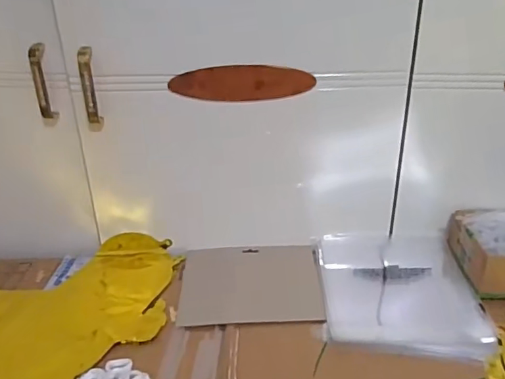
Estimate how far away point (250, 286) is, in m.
0.693
